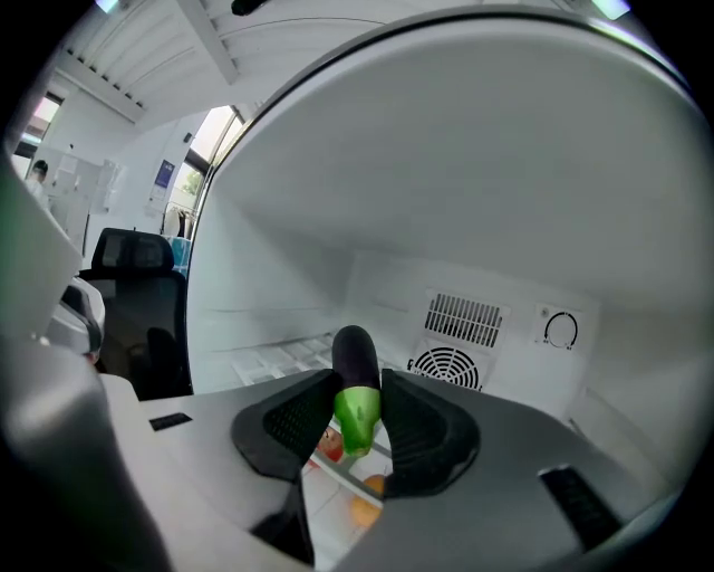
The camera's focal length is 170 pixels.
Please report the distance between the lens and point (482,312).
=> 6.5 inches
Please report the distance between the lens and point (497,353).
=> 6.0 inches
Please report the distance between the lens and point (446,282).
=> 7.5 inches
